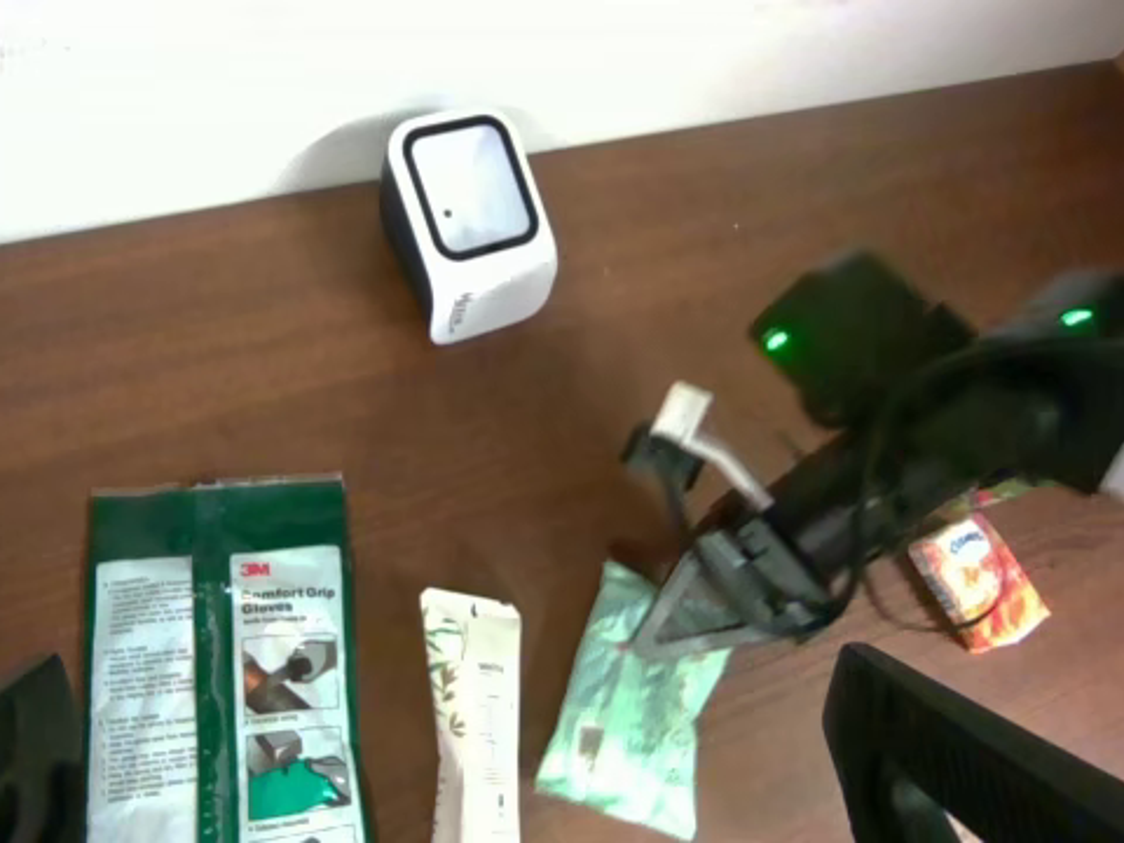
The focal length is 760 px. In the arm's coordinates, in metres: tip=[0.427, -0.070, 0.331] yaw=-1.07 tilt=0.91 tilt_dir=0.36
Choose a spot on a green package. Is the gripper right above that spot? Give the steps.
Green package: pixel (619, 759)
Spot straight below the gripper: (335, 756)
Error right in the picture ≈ 0.159 m
Error up in the picture ≈ 0.002 m
Picture right, in the arm's axes = (cos(yaw), sin(yaw)) = (cos(-1.07), sin(-1.07)) = (0.480, -0.877)
Picture up, in the arm's axes = (-sin(yaw), cos(yaw)) = (0.877, 0.480)
Move = error right * picture right + error up * picture up = 0.159 * (0.480, -0.877) + 0.002 * (0.877, 0.480) = (0.078, -0.138) m
Target = tip + move = (0.427, -0.070) + (0.078, -0.138) = (0.505, -0.208) m
Distance to move = sqrt(0.078^2 + (-0.138)^2) = 0.159 m
Lined up (within 0.02 m)? 0.159 >= 0.02, so no
